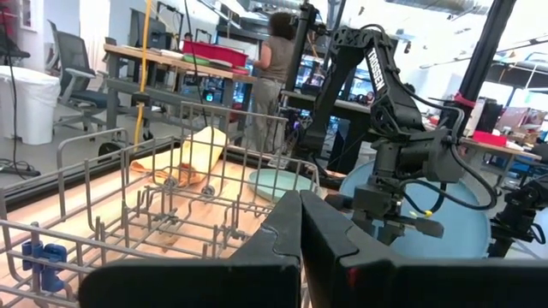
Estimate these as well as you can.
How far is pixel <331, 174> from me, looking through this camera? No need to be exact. Estimated at 0.87 m.
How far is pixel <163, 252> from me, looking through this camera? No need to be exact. Estimated at 0.38 m.
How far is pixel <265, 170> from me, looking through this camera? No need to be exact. Estimated at 0.78 m.
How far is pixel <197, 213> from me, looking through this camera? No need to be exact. Estimated at 0.51 m.
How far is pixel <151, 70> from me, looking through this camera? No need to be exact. Estimated at 2.87 m.
